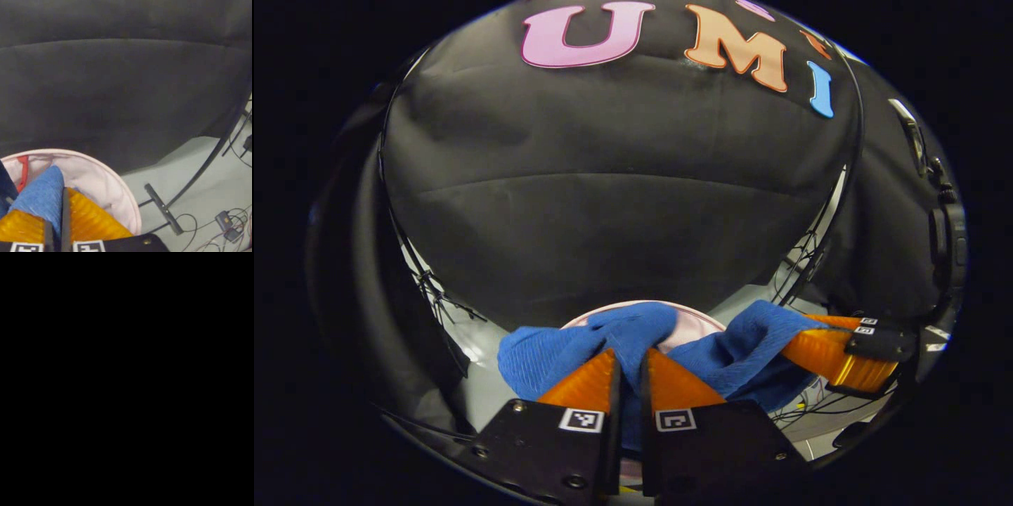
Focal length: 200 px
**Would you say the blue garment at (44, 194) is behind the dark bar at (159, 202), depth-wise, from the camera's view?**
no

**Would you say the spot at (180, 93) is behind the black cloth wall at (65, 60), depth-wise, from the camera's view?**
yes

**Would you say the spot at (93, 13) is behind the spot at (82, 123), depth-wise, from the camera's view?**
no

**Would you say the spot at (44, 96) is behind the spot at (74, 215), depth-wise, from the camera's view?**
yes

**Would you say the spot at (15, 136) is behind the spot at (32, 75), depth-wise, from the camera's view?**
yes

